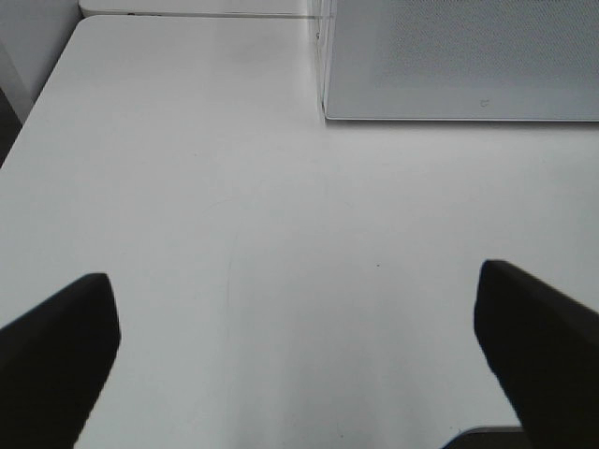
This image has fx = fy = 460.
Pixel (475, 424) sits thirty-three centimetres from the camera.
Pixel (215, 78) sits fifty-nine centimetres from the camera.
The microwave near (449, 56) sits forty-seven centimetres from the camera.
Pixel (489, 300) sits twelve centimetres from the camera.
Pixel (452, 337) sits thirty-seven centimetres from the camera.
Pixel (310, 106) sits fifty-six centimetres from the camera.
